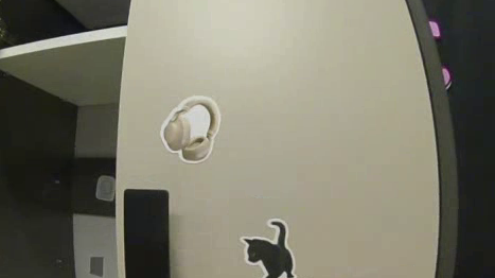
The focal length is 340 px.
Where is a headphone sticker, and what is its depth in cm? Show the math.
Position in the image: (191, 125)
Edges: (165, 119), (214, 136)
Apparent span = √((214 - 165)² + (136 - 119)²) = 52 px
Physical span ≈ 4.1 cm
Distance from the camera = focal length × physical span / apparent span = 340 × 4.1 / 52 = 26.8 cm
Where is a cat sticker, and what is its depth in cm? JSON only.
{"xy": [266, 253], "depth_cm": 22.3}
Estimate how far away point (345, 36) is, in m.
0.249
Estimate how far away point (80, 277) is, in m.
0.552
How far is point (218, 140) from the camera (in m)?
0.247
